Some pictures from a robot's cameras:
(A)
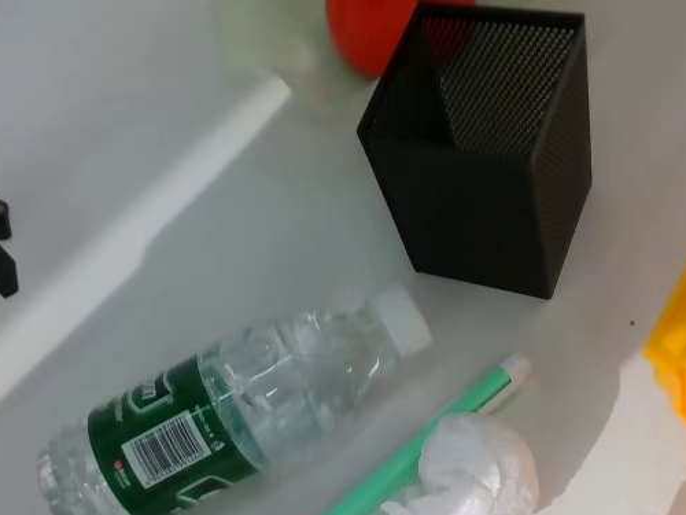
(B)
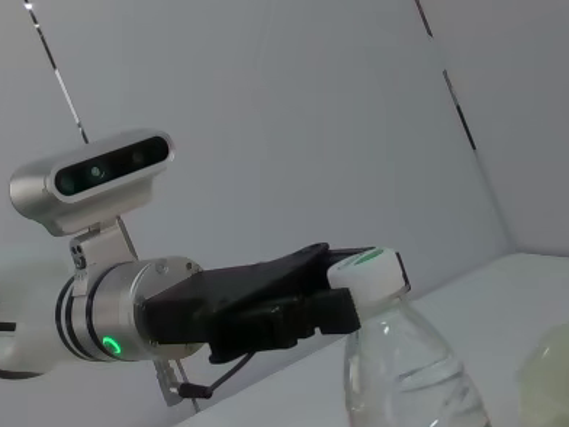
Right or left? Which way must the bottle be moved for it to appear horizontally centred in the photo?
left
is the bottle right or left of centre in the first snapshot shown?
left
